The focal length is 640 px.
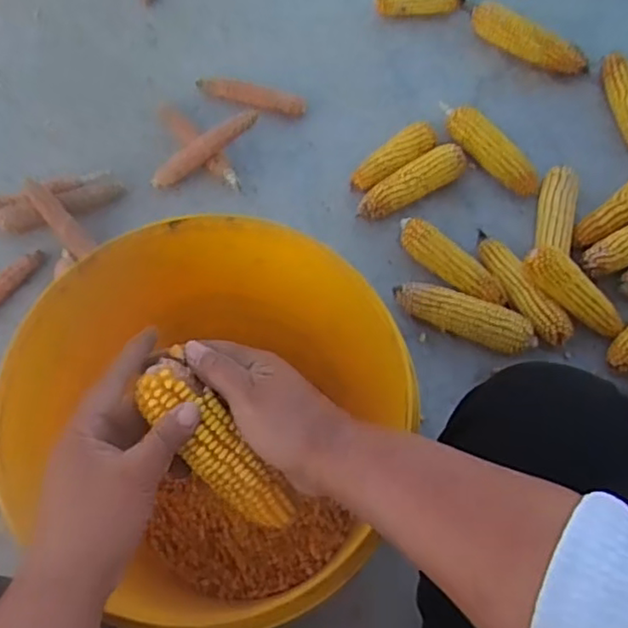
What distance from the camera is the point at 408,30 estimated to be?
1.046 m

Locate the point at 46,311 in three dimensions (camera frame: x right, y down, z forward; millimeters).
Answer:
(-200, -2, 483)

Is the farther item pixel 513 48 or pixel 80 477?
pixel 513 48

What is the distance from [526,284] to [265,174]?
404 mm

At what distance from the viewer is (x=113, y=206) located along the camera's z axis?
2.935 feet

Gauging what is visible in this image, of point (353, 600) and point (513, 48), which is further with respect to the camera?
point (513, 48)

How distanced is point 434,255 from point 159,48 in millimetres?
570

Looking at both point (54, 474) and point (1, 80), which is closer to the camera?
point (54, 474)

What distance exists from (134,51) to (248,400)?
85.6 cm

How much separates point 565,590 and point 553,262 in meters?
0.562

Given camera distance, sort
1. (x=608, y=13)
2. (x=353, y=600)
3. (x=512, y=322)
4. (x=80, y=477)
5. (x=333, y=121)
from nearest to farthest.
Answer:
(x=80, y=477) → (x=353, y=600) → (x=512, y=322) → (x=333, y=121) → (x=608, y=13)

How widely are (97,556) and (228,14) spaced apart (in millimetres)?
960

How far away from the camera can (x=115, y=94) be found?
100.2cm

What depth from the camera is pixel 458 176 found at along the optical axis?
905 millimetres

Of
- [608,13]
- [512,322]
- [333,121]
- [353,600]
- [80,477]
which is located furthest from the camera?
[608,13]

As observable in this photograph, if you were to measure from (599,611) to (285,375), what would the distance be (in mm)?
197

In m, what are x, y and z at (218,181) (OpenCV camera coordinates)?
(-0.136, -0.189, 0.919)

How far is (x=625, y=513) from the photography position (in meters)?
0.306

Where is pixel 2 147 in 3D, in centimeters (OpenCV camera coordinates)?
(-46.0, -24.5, 95.1)

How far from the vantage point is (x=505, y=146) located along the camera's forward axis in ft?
2.928

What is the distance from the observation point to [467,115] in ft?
3.023

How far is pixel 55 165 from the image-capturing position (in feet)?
3.106

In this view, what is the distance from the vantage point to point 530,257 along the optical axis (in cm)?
79.9
